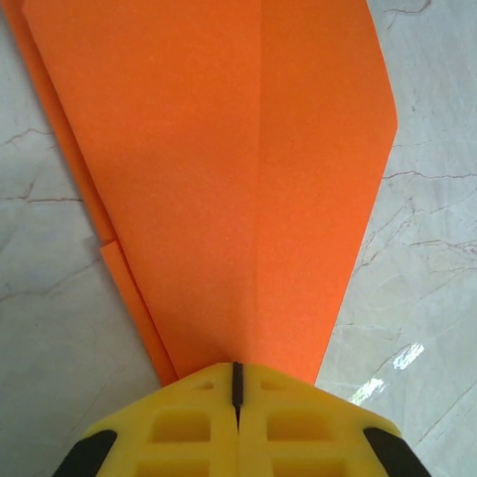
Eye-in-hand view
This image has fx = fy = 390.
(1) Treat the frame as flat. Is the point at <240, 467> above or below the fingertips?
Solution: Below.
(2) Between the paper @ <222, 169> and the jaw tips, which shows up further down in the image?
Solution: The jaw tips.
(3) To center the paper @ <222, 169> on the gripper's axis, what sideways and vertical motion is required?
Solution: 0.004 meters left and 0.047 meters up.
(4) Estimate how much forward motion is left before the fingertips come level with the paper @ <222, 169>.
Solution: Approx. 0.021 meters.
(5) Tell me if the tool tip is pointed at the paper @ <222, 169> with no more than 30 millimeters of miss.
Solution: No.
